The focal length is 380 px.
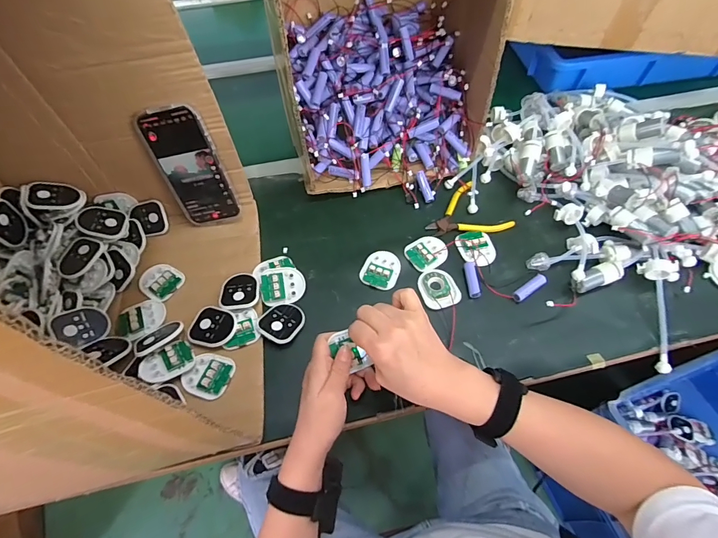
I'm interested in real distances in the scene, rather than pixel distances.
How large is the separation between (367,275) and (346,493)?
776 mm

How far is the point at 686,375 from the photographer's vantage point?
88.1 centimetres

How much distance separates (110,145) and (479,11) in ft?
1.731

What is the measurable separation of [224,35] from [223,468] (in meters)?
1.241

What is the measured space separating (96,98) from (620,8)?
0.769 meters

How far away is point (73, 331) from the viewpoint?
44.7cm

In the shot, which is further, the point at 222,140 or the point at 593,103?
the point at 593,103

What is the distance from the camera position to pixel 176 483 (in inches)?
41.43

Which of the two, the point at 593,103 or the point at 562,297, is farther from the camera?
the point at 593,103

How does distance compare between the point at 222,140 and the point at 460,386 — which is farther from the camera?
the point at 222,140

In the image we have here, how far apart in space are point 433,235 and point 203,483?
978 millimetres

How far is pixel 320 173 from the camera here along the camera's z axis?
23.12 inches

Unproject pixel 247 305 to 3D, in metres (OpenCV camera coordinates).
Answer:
(-0.142, 0.047, 0.483)

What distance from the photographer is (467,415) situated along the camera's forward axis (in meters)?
0.343

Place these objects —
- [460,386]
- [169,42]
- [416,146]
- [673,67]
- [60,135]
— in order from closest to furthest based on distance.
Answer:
[460,386] → [169,42] → [60,135] → [416,146] → [673,67]

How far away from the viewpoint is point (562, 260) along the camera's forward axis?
51.3 cm

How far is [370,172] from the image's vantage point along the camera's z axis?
0.586m

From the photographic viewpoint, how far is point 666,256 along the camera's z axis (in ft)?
1.591

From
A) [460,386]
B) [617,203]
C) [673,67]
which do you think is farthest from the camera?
[673,67]

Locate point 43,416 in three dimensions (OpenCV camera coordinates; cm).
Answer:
(-16.3, 7.7, 19.6)

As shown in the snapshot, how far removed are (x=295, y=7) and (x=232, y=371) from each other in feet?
1.844

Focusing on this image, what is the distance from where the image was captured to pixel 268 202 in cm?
59.6

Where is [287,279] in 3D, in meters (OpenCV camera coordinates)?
(-0.095, 0.014, 0.502)
